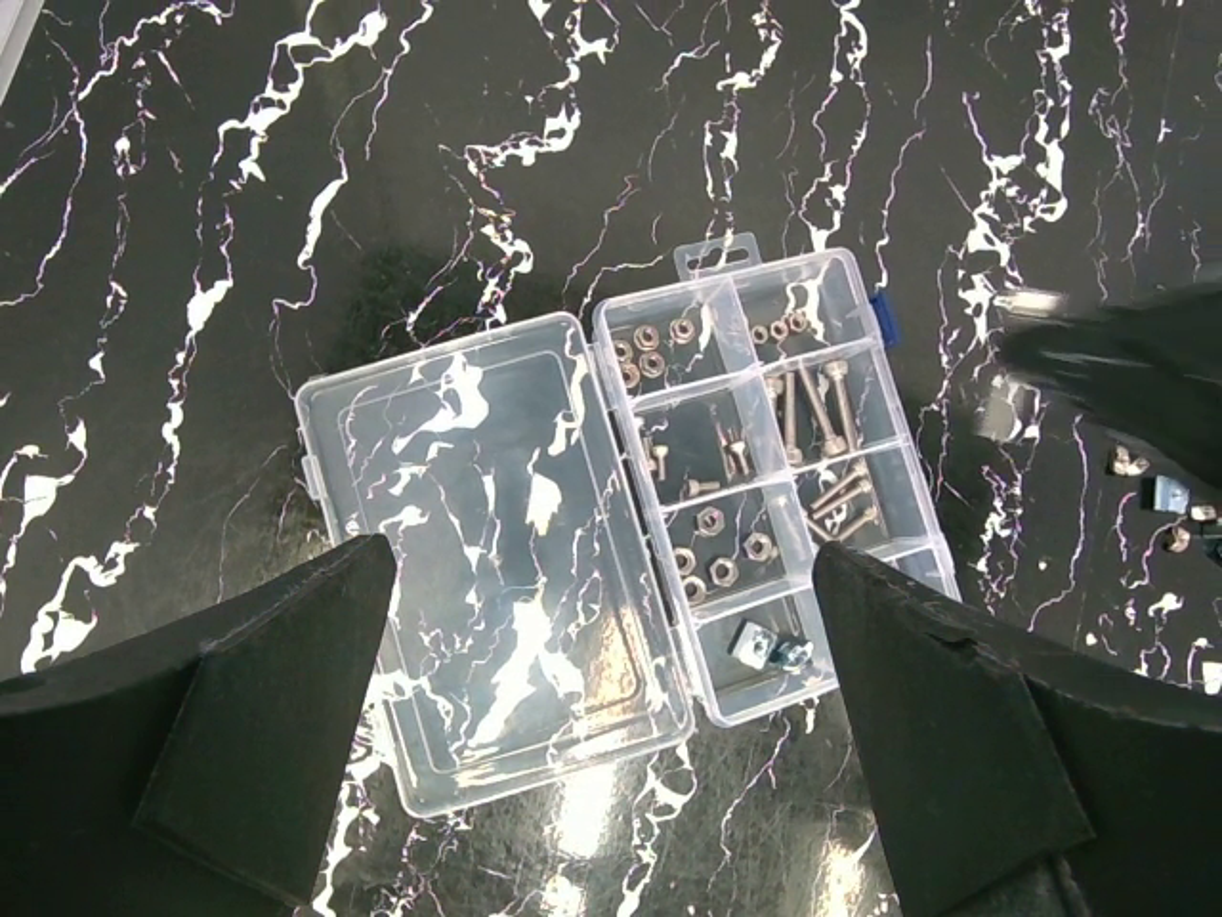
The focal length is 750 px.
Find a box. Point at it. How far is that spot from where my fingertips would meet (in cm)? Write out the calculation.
Where the fingertips would meet: at (604, 562), depth: about 14.9 cm
Box: at (541, 658), depth: about 35.3 cm
Ahead = object depth - fingertip depth = 35.3 - 14.9 = 20.4 cm
Right of the fingertips: about -3.2 cm
Down from the fingertips: about 7.2 cm
Total distance = sqrt(ahead^2 + right^2 + down^2) = sqrt(20.4^2 + (-3.2)^2 + 7.2^2) = 21.9 cm
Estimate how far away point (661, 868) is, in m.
0.352
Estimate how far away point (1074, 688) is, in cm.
7.7
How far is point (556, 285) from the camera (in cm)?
37.4
